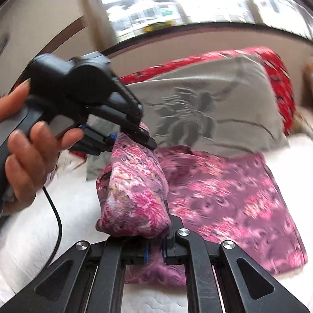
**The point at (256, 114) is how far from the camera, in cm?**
About 30.1 cm.

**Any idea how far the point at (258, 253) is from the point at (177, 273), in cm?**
About 11.6 cm.

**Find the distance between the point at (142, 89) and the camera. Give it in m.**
About 0.383 m.

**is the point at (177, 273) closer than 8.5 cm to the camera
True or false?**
False.

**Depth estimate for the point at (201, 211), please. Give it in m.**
About 0.220 m.

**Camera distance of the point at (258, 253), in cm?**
About 13.5 cm.

